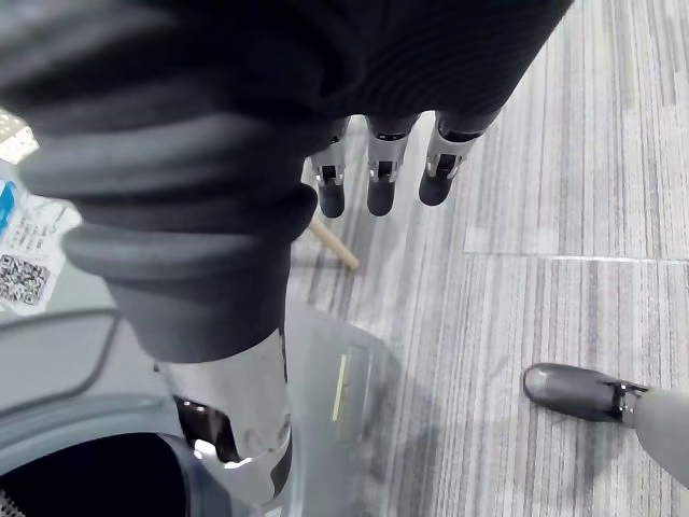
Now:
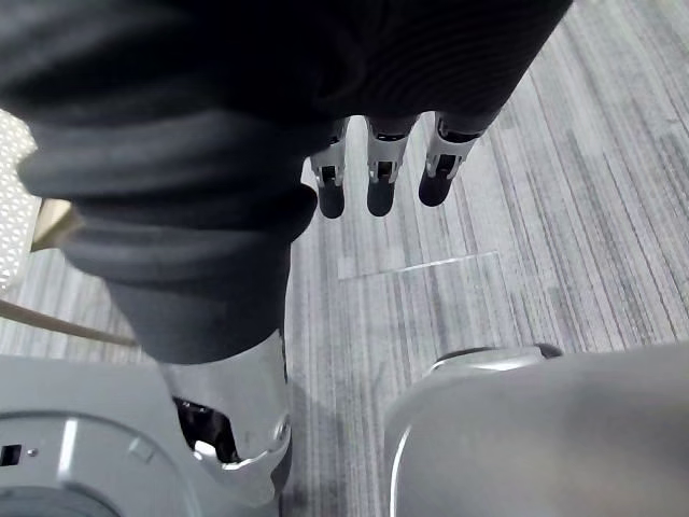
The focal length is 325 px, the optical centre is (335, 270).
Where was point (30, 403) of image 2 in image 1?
hidden
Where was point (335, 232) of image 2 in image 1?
[469, 197]
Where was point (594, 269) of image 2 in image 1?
out of view
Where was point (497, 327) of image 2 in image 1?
[669, 353]
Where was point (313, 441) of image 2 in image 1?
[403, 417]
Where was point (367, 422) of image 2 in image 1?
[473, 416]
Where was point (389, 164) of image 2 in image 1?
on the gripper
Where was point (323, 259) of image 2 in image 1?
[448, 224]
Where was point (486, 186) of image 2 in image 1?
[687, 180]
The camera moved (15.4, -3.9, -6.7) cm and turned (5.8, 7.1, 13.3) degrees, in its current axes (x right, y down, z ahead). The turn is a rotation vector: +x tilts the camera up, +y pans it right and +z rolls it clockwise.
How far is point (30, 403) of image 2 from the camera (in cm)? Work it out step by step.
Same point in image 1: hidden, so can't triangulate
Depth ≈ 30.2 cm
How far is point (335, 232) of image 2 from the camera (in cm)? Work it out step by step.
Same point in image 1: (469, 197)
Lens distortion: small
Corrected for the turn = (469, 197) rotated by (-5.8, -7.1, -13.3) degrees = (407, 210)
Shift in x = 407 - 335 = 72 px
Pixels from centre = 407 - 335 = 72 px
Depth = (focal length * move right - pixels from centre * move ahead) / shift = (325 * 15.4 - 72 * (-6.7)) / 72 = (5005 - (-482.4)) / 72 = 5487.4 / 72 = 76.2 cm
